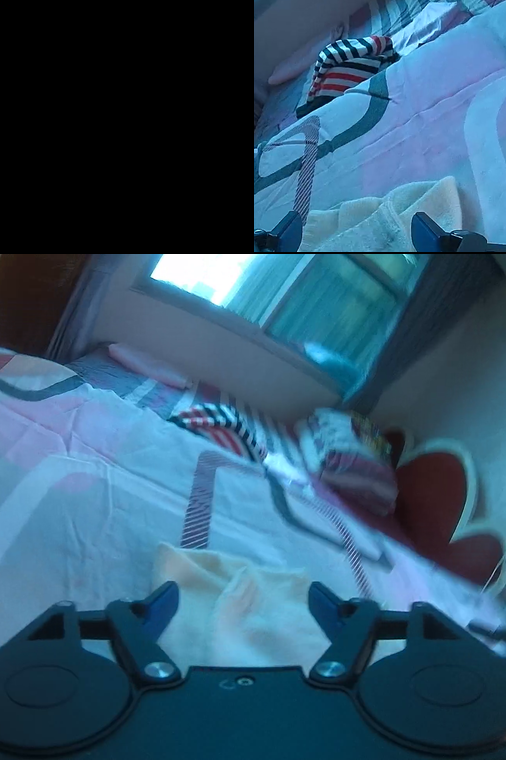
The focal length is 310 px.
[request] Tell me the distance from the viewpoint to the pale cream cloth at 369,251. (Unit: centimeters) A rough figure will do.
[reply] 20 cm
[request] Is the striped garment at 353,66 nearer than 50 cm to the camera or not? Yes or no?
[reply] no
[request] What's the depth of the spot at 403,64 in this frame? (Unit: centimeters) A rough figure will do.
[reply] 36 cm
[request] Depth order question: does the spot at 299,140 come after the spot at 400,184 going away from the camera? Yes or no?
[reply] yes
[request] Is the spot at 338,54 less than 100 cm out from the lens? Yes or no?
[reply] yes
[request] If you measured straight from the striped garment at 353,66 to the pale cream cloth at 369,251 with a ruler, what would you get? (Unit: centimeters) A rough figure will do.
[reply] 68 cm
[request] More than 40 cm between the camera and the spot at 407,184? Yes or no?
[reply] no
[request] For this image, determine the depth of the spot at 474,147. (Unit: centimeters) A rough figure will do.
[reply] 22 cm
